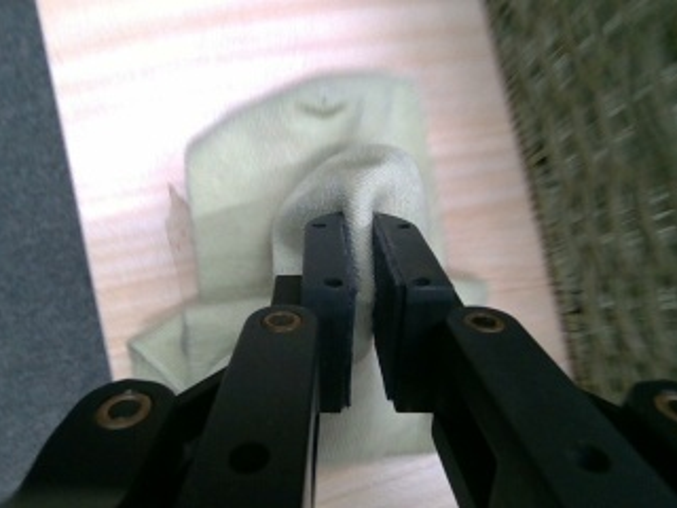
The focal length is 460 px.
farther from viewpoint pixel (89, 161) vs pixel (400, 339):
Pixel (89, 161)
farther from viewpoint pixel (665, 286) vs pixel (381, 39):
Pixel (381, 39)
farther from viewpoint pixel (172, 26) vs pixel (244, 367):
Pixel (172, 26)
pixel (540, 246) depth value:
16.5 cm
